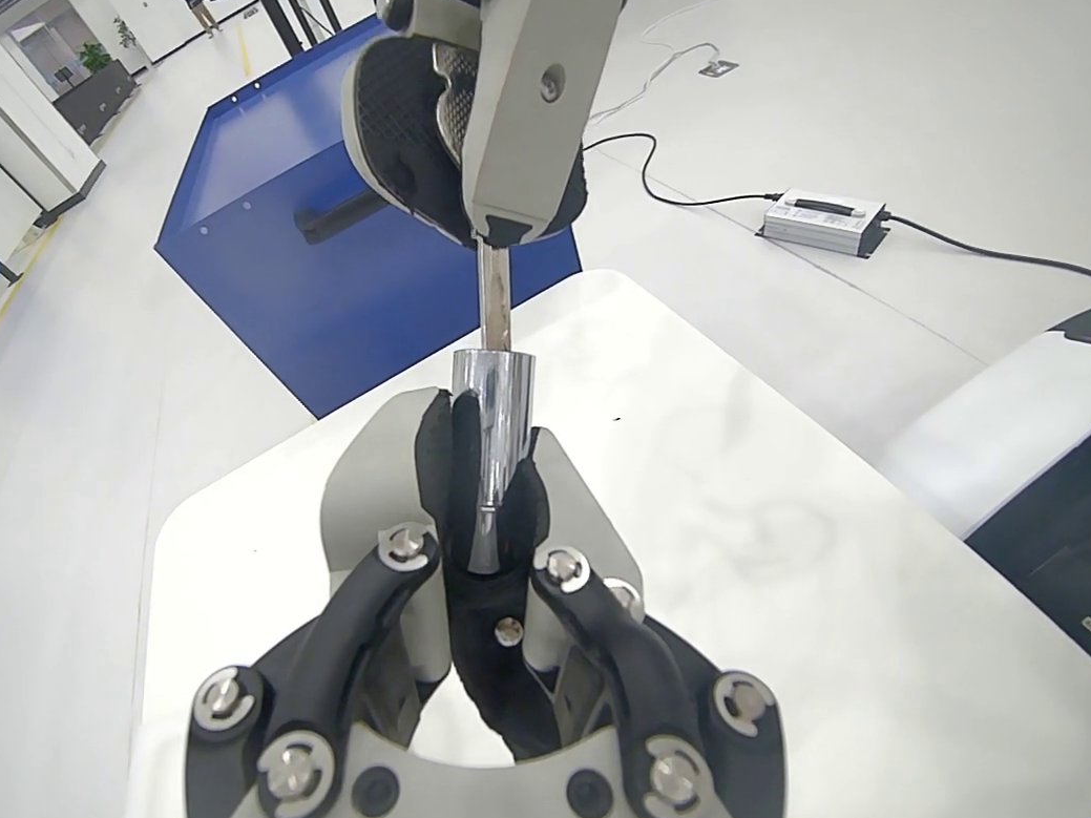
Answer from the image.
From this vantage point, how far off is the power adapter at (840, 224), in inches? I'd say 47.7 in.
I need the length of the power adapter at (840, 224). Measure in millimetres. Looks like 282 mm.
